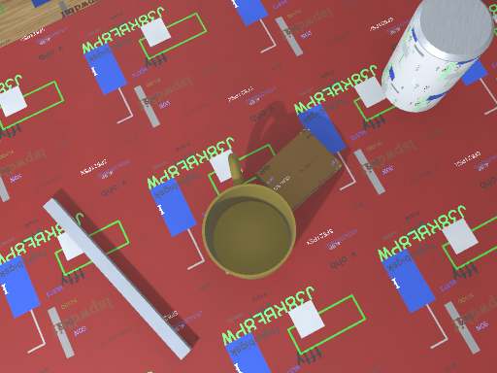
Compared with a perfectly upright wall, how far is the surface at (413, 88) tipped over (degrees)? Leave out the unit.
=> 0
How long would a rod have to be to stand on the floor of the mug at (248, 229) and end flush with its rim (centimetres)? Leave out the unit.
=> 7
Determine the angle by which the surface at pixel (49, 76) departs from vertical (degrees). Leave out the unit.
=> 90
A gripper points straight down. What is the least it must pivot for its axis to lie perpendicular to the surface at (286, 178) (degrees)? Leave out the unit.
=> 0
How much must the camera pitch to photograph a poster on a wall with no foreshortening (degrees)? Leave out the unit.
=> 78
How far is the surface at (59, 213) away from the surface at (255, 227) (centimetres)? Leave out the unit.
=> 20
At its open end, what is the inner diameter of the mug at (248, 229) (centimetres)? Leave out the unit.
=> 8
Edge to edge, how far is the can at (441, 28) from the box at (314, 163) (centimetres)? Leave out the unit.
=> 9
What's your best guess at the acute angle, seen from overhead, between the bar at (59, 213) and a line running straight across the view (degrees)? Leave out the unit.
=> 45
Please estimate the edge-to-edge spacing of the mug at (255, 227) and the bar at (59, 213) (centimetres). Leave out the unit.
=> 7
